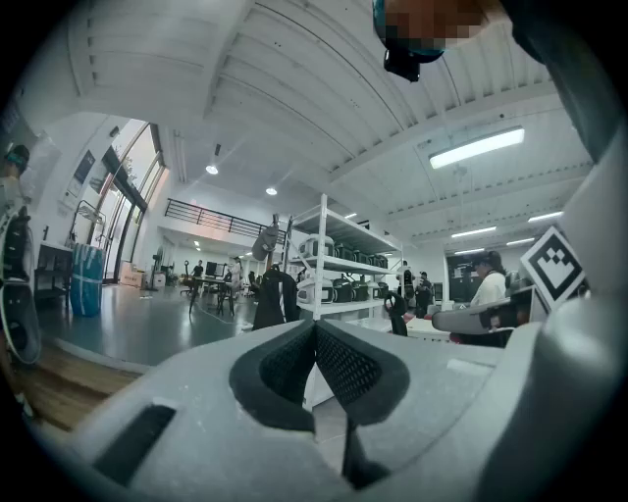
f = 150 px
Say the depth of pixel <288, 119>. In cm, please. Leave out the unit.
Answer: 135.5
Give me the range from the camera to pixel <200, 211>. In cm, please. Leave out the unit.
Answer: 510.7
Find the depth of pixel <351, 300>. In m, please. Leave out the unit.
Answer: 1.644
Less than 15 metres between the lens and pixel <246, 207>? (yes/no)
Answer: yes
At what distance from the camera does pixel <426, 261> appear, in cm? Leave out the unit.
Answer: 460.3
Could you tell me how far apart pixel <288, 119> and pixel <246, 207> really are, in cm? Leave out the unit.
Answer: 577.8
